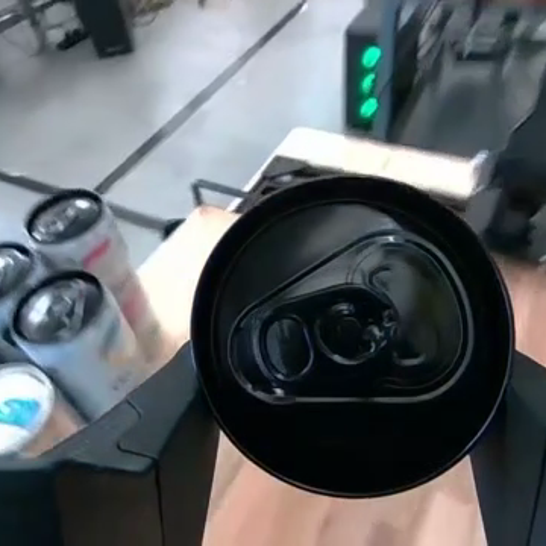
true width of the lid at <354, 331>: 5 centimetres
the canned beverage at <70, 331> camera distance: 27 centimetres
